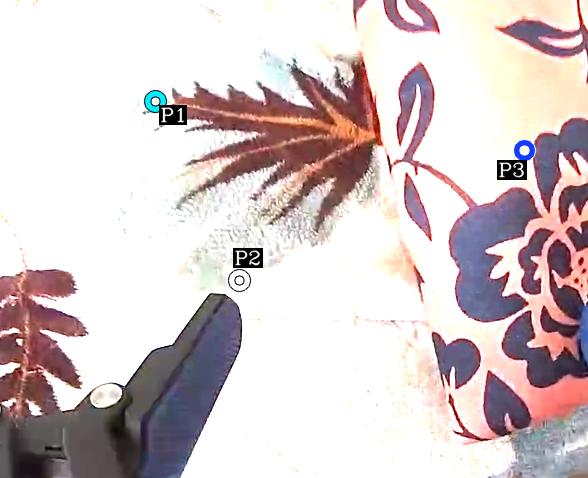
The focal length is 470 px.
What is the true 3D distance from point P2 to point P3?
Roughly 0.098 m.
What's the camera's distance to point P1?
Roughly 0.198 m.
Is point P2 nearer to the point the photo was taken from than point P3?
Nope.
